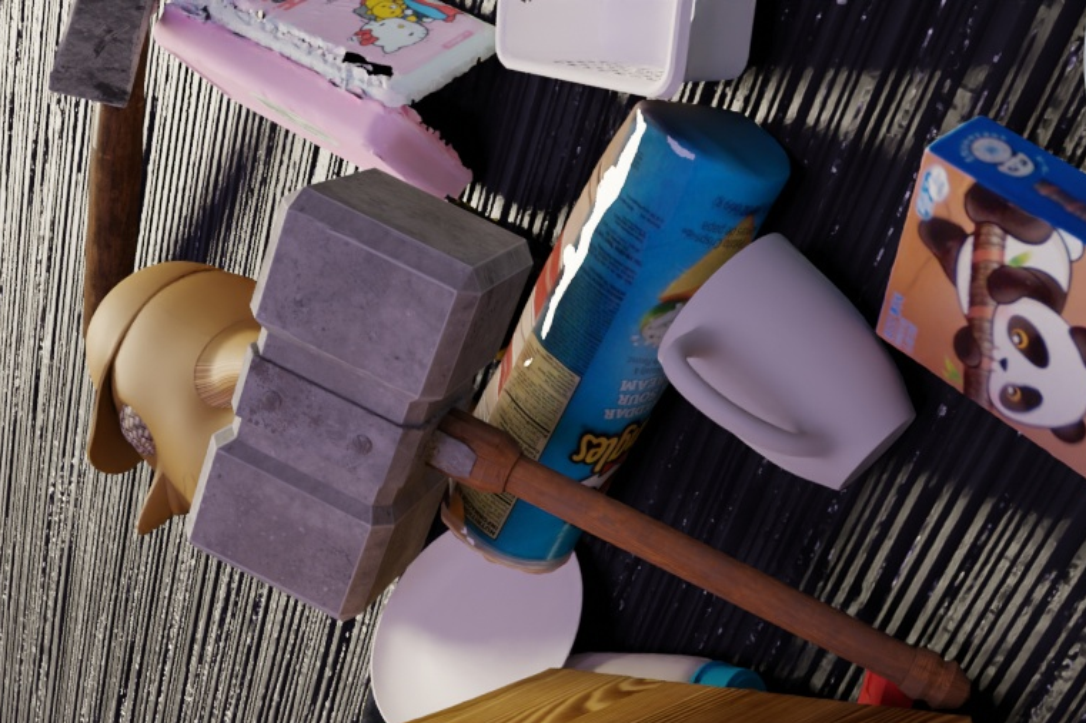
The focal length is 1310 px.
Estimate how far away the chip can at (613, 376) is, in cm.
59.2
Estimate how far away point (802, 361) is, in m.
0.477
